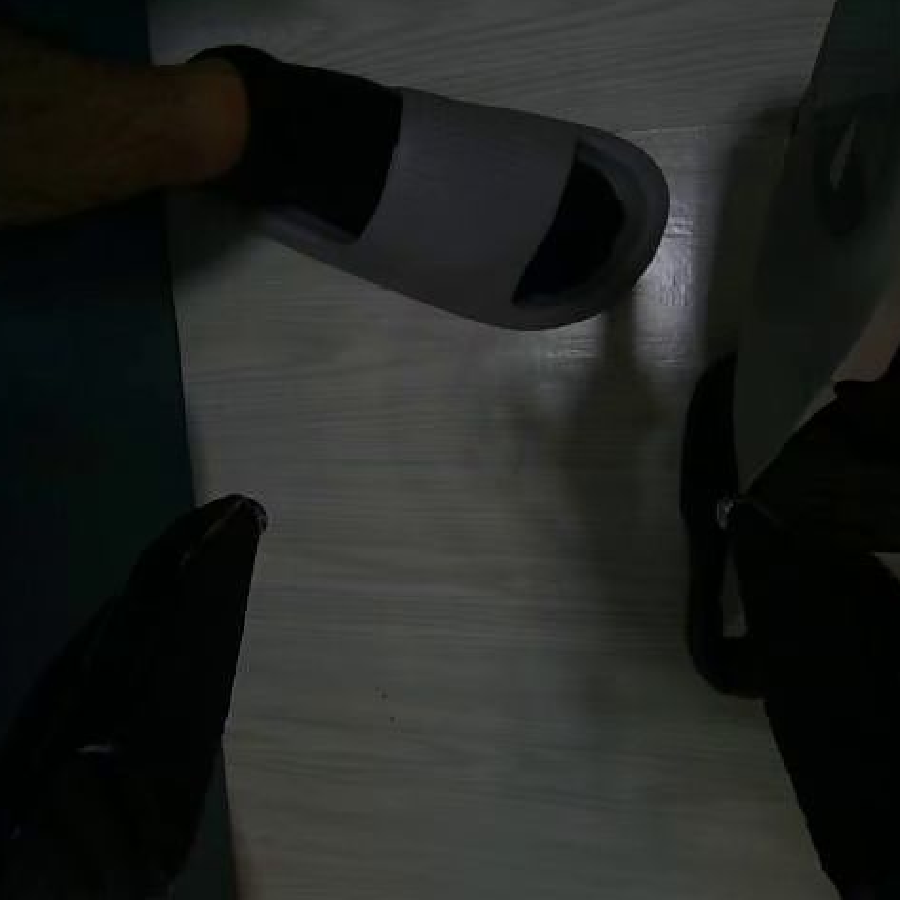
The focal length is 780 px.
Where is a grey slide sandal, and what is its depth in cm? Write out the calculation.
Pixel: (478, 176)
Edge pixels: (434, 305), (500, 108)
Size in pixels = √((500 - 434)² + (305 - 108)²) = 208 px
Real size ≈ 10.7 cm
Distance from the camera = focal length × real size / size in pixels = 780 × 10.7 / 208 = 40.1 cm
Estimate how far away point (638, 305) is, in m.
0.424
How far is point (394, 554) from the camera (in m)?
0.498
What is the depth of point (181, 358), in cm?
48.9
